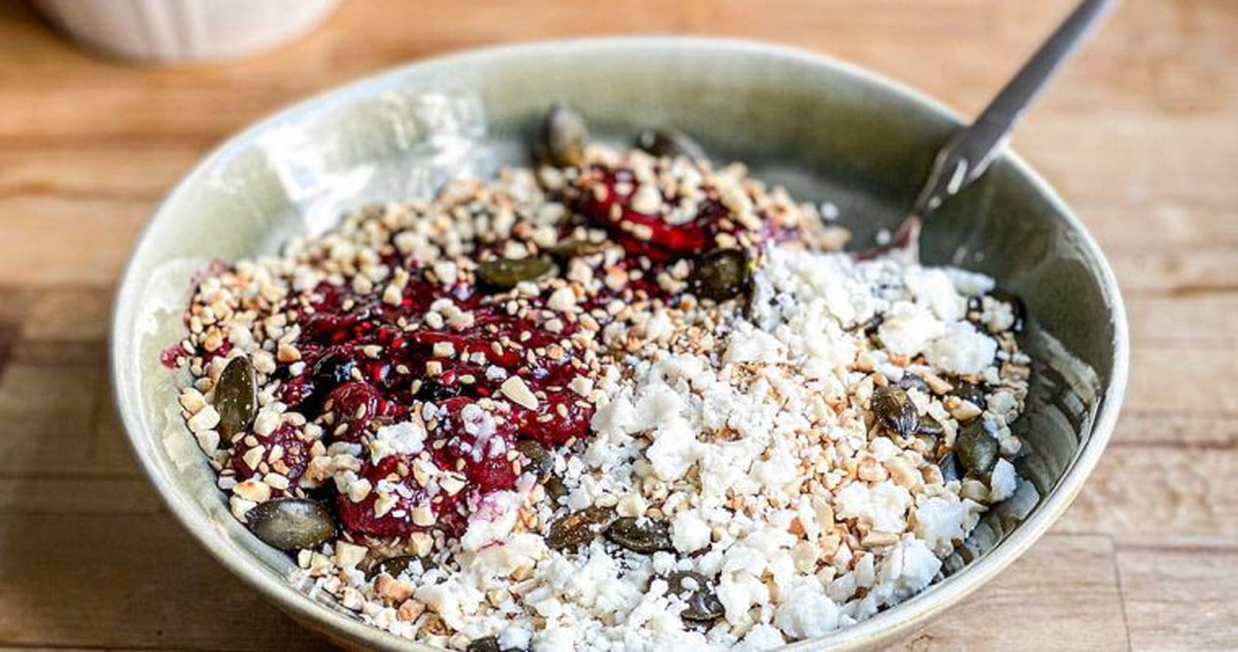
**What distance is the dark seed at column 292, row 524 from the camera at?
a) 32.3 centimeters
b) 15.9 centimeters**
a) 32.3 centimeters

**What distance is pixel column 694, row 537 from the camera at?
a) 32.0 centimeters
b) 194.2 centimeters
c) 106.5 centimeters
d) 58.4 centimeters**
a) 32.0 centimeters

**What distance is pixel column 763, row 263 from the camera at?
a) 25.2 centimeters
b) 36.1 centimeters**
b) 36.1 centimeters

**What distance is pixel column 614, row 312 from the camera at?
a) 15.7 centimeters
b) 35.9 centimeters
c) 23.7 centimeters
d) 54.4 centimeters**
b) 35.9 centimeters

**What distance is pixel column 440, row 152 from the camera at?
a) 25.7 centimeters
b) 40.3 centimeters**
b) 40.3 centimeters

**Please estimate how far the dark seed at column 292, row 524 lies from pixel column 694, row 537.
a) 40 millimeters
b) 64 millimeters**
b) 64 millimeters

